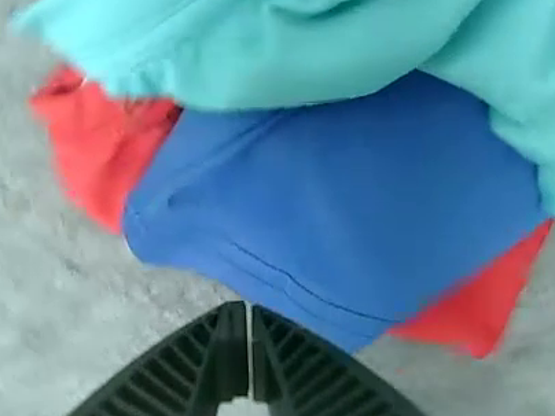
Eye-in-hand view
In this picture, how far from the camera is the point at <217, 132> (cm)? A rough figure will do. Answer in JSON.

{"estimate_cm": 18}

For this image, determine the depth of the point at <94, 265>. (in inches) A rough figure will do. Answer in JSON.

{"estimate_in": 10}

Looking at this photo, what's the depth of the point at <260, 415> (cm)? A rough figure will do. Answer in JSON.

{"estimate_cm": 25}

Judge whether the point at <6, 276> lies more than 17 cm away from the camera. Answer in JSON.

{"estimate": true}

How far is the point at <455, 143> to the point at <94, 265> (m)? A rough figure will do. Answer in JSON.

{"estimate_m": 0.14}

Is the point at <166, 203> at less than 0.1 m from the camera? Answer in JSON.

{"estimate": false}

